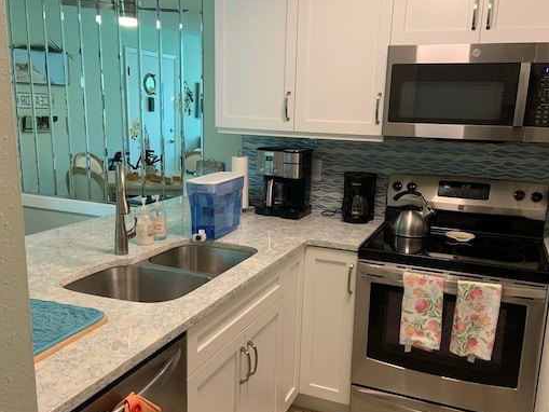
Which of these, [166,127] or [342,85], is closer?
[342,85]

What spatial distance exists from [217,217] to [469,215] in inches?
48.2

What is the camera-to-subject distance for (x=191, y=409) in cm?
151

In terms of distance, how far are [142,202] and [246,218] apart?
69 centimetres

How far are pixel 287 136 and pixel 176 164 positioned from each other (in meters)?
1.15

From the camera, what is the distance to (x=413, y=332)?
6.85 ft

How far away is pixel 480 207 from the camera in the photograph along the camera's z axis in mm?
2456

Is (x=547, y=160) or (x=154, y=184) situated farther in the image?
(x=154, y=184)

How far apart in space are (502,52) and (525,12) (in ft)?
0.59

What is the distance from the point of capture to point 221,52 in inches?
103

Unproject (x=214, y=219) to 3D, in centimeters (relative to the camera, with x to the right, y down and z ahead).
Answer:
(-26, 6, 226)

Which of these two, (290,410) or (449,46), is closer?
(449,46)

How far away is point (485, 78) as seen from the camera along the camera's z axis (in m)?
2.10

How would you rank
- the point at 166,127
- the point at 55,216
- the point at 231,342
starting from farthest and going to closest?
the point at 55,216 > the point at 166,127 > the point at 231,342

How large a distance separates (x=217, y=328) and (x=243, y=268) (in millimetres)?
298

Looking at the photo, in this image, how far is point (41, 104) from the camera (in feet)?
13.7

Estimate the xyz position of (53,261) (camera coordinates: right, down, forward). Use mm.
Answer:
(-802, 203, 1889)

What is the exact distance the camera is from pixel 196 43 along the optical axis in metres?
3.15

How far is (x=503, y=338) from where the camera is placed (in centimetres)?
202

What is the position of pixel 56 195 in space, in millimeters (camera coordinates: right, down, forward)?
(-1709, -78, 4101)

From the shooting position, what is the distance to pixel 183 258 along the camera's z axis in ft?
7.36

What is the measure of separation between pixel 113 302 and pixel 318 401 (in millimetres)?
1412

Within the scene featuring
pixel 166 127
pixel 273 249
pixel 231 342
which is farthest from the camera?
pixel 166 127
